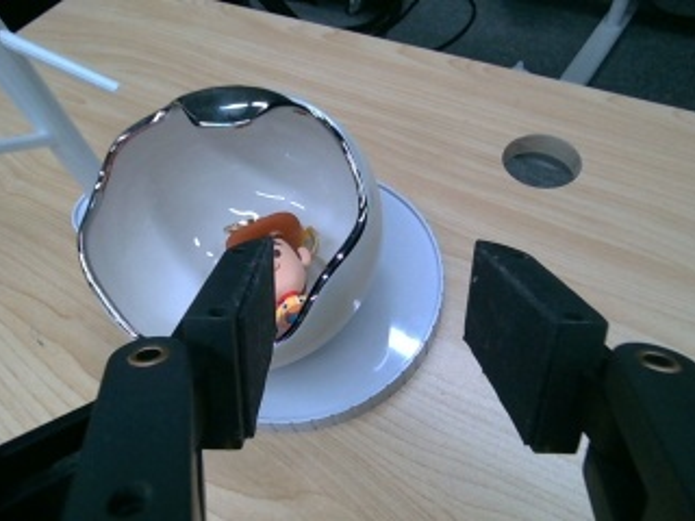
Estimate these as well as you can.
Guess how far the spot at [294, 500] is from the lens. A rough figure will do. Approx. 9 in.
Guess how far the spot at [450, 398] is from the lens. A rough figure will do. Approx. 9 in.
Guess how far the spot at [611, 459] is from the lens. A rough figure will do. Approx. 3 in.
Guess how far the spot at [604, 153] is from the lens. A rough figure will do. Approx. 12 in.
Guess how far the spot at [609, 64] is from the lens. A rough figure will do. Approx. 52 in.
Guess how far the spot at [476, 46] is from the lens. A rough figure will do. Approx. 56 in.
